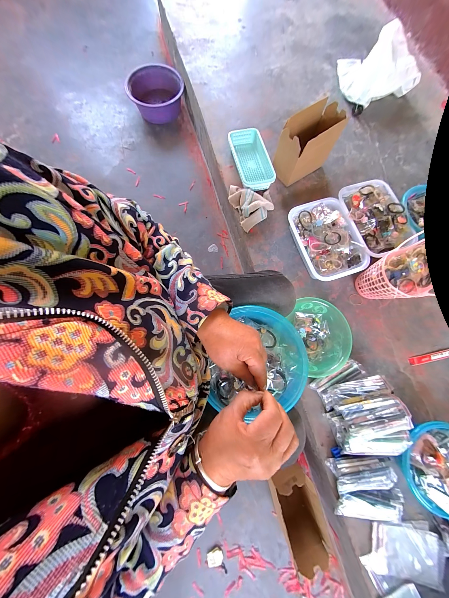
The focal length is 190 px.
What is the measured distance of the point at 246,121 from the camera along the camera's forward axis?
2.800 ft

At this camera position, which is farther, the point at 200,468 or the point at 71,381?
the point at 200,468

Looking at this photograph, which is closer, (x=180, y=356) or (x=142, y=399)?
(x=142, y=399)

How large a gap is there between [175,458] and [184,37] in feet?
5.381

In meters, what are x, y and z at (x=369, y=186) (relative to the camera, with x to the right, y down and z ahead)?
(0.536, -0.414, 0.708)

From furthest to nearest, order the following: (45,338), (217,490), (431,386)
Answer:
(431,386), (217,490), (45,338)

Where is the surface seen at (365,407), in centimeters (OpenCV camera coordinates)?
(39.5, 30.5, 53.6)

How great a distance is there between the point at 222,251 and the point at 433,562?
1222 mm

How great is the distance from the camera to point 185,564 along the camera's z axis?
26.67 inches

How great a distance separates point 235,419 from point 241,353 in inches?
2.88

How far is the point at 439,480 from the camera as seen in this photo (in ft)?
1.702

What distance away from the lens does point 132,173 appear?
100.3 centimetres

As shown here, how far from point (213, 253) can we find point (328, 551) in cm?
108.9

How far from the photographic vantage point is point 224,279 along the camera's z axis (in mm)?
440

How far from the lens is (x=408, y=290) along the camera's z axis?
578 millimetres

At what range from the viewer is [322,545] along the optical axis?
0.578 meters

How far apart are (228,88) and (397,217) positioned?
3.075 feet

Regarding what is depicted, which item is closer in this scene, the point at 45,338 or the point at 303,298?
the point at 45,338

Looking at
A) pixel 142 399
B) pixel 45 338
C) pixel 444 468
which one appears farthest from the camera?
pixel 444 468

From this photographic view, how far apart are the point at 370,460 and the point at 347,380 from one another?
0.222m

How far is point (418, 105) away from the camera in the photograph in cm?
90.1

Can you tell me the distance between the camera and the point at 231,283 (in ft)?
1.417

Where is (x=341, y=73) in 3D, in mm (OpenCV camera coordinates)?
(551, -1065, 905)
